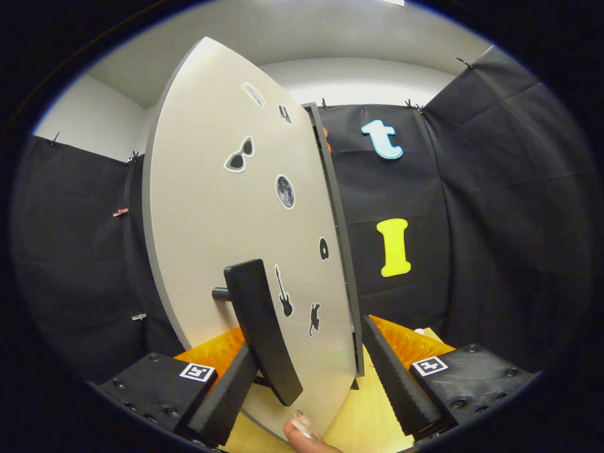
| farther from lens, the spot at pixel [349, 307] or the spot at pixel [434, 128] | The spot at pixel [434, 128]. |
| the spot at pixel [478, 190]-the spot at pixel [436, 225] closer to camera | The spot at pixel [478, 190]. |
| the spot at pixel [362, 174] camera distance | 0.933 m. |
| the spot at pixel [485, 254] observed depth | 0.638 m. |
